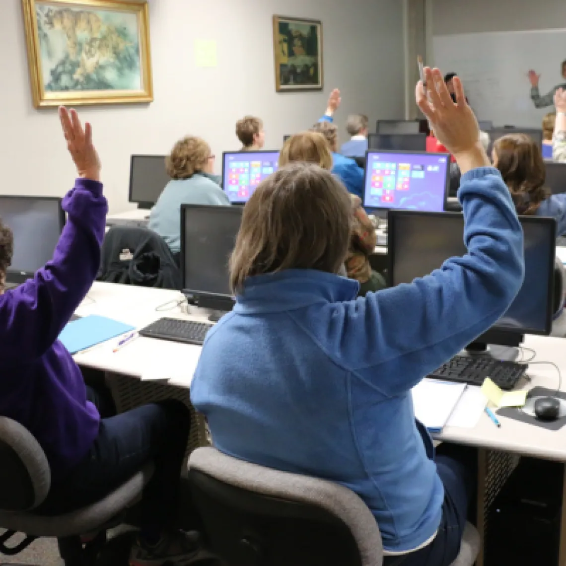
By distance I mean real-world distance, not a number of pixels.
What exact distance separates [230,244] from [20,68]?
2.72 metres

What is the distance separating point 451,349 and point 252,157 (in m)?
3.73

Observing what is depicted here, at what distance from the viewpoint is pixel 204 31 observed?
6.00m

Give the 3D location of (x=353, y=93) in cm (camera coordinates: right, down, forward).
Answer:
(78, -211, 815)

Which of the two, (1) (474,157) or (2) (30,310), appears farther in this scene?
(2) (30,310)

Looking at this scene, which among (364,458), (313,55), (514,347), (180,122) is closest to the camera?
(364,458)

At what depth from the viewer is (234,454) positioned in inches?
55.0

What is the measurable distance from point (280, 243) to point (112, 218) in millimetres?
4028

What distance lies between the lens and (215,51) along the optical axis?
614 centimetres

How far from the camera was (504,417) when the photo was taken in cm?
183

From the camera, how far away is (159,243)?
10.7ft

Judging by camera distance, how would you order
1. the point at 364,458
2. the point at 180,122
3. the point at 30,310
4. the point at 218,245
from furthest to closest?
1. the point at 180,122
2. the point at 218,245
3. the point at 30,310
4. the point at 364,458

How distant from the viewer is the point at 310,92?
742cm

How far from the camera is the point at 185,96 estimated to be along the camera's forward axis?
5.93 m

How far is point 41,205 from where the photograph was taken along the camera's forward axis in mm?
2967

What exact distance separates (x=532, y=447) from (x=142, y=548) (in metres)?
1.26

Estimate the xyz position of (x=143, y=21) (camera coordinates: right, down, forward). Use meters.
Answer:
(-1.03, -1.93, 5.43)

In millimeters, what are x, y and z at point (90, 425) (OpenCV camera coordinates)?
(-498, 367, 1895)

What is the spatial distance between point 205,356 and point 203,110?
5011 millimetres

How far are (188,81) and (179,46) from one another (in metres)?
0.28

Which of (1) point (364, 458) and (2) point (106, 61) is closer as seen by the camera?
(1) point (364, 458)

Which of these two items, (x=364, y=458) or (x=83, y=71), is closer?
(x=364, y=458)

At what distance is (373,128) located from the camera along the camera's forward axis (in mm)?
8703
